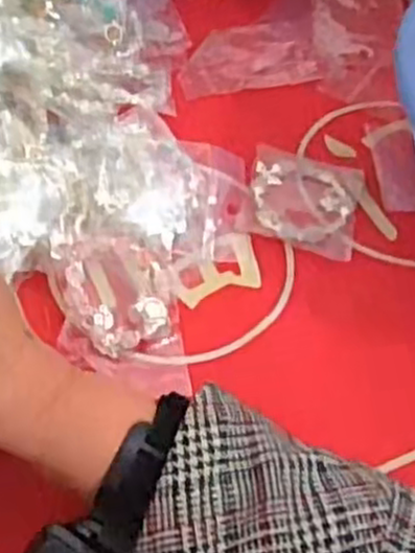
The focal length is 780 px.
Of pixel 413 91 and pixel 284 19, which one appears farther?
pixel 284 19

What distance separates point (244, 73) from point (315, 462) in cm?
30.2

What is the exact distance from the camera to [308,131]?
52.2cm

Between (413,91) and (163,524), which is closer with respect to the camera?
(163,524)

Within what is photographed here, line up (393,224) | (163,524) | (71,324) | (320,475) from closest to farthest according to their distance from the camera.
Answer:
1. (163,524)
2. (320,475)
3. (71,324)
4. (393,224)

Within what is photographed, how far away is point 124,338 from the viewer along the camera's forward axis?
410 millimetres

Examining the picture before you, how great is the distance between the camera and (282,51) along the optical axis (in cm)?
54.7

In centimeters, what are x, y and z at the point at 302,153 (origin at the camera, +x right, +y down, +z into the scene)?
(6.1, -8.0, 50.9)

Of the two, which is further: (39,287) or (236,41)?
(236,41)

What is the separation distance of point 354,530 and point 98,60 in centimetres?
34.2

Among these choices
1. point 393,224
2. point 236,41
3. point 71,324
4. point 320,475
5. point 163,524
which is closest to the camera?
point 163,524

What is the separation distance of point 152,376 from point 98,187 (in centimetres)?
11.1

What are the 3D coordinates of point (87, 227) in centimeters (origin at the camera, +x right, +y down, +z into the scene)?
(-6.8, -2.8, 43.4)

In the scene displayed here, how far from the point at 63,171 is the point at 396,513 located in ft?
0.81

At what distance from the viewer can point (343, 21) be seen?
0.58 meters

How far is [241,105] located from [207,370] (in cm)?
19.3

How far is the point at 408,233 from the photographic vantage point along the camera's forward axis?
47.5 centimetres

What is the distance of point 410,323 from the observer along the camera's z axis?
0.45 metres

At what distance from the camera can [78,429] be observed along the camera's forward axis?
0.993 ft

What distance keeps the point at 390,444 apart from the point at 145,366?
0.14 m

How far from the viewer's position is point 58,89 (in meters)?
0.47

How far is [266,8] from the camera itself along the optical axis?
589 mm

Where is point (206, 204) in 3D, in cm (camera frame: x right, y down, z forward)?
(-0.1, -4.2, 45.4)
